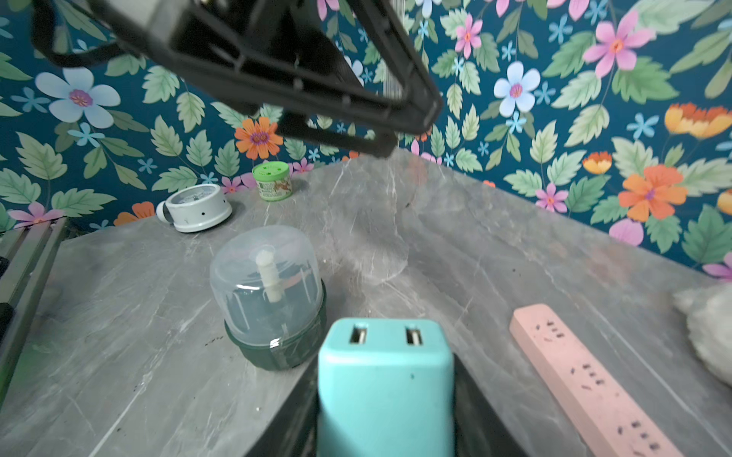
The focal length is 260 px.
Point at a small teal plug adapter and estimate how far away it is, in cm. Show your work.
Pixel: (384, 360)
Endpoints: (318, 387), (453, 387)
Size in the image = 453 - 318 = 135 px
Real size ~ 3.7 cm
Depth = focal length * real size / size in the image = 260 * 3.7 / 135 = 7.1 cm
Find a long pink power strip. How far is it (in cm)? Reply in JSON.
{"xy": [618, 430], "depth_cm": 19.3}
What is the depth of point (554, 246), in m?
0.399
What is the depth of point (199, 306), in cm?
30.8
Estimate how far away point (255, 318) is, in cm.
20.1
